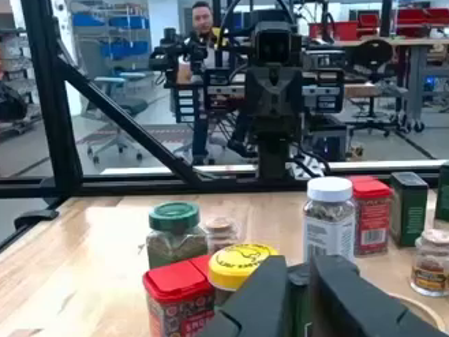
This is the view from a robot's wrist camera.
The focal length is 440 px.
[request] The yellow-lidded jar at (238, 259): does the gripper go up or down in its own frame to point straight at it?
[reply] Down.
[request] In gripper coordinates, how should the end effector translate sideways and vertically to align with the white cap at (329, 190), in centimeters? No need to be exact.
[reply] Right 6 centimeters and down 9 centimeters.
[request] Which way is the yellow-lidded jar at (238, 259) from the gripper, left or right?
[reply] Left.
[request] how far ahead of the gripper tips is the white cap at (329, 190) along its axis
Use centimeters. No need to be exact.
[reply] 31 centimeters.
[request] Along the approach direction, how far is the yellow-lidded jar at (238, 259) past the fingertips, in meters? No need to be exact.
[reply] 0.16 meters.
